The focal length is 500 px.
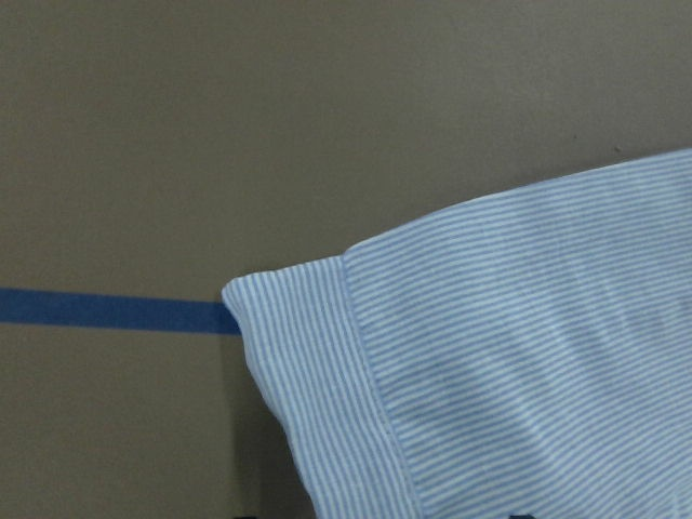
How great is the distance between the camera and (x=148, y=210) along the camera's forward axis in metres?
0.158

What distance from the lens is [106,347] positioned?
0.492 feet

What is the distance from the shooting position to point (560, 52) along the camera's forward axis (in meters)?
0.210

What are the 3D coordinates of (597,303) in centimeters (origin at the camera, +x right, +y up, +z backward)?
(9.6, -1.6, -19.2)

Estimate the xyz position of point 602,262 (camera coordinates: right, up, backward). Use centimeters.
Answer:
(10.0, 0.0, -19.7)

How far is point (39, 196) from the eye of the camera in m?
0.150

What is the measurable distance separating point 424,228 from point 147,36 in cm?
11.2

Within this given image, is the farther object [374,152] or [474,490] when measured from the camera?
[374,152]

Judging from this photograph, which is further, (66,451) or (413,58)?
(413,58)

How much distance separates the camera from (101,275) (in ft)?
0.499

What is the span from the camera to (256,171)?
0.554 ft

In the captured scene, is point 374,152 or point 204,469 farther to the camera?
point 374,152

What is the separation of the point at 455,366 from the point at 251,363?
0.217ft

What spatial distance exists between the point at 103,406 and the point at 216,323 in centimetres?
4.0

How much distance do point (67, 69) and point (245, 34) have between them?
0.192 ft

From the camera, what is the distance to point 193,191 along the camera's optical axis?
0.533 feet

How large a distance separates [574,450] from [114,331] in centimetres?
15.7

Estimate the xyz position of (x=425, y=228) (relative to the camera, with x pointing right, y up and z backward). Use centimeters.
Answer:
(2.8, 1.2, -17.5)

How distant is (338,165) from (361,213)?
19 mm

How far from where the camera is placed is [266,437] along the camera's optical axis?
0.520ft

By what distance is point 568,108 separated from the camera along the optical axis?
20.7 cm
